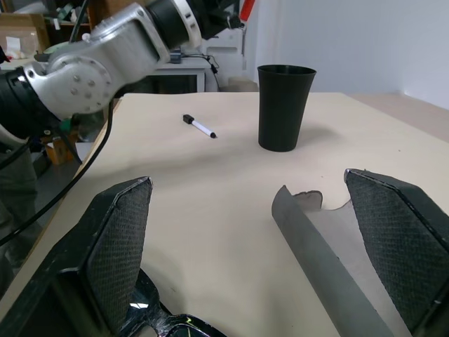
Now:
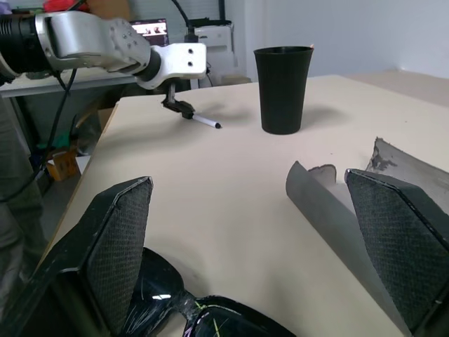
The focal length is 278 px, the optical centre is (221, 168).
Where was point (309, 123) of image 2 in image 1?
[305, 142]
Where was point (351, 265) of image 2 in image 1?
[322, 295]
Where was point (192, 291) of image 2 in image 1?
[168, 305]
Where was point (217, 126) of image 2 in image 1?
[212, 136]
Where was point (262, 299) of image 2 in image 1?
[232, 320]
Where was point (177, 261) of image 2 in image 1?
[157, 272]
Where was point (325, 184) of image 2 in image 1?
[308, 211]
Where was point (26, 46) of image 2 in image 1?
moved
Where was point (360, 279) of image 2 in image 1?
[328, 310]
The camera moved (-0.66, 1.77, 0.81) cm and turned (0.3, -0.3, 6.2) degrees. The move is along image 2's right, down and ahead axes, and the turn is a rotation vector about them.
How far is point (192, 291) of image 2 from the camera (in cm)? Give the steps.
Match in image 1: (168, 305)
Lens distortion: small
Corrected for the turn = (168, 305) rotated by (-0.3, 0.3, -6.2) degrees = (185, 312)
Disparity in y = 312 - 291 = 21 px
Pixels from centre = 312 - 168 = 144 px
Depth = (focal length × move down - pixels from centre × move ahead) / disparity = (278 × 1.77 - 144 × 0.81) / 21 = (492.06 - 116.64) / 21 = 375.42 / 21 = 17.9 cm
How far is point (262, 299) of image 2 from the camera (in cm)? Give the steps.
Match in image 1: (232, 320)
Lens distortion: small
Corrected for the turn = (232, 320) rotated by (-0.3, 0.3, -6.2) degrees = (250, 320)
Disparity in y = 320 - 299 = 21 px
Pixels from centre = 320 - 168 = 152 px
Depth = (focal length × move down - pixels from centre × move ahead) / disparity = (278 × 1.77 - 152 × 0.81) / 21 = (492.06 - 123.12) / 21 = 368.94 / 21 = 17.6 cm
